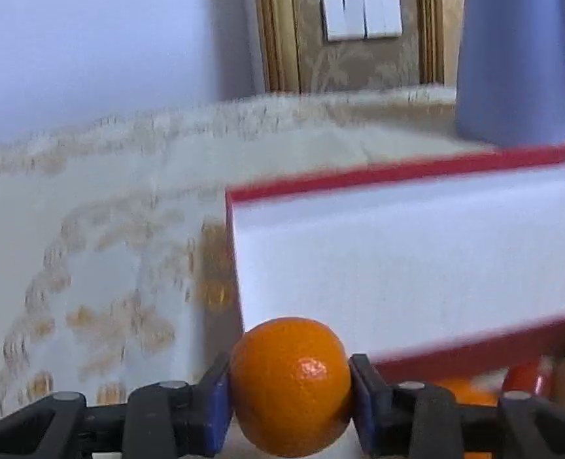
Estimate the camera's range to the table at (x=47, y=250). Give it in inches. 14.6 inches
I want to know how far the tray at (x=472, y=352) is from the camera. Give it in inches. 7.9 inches
what is distance between the surface at (x=552, y=200) and the table at (x=47, y=250)
Give it in inches. 16.6 inches
What depth does the camera see the surface at (x=40, y=199) at, in inches? 18.4 inches
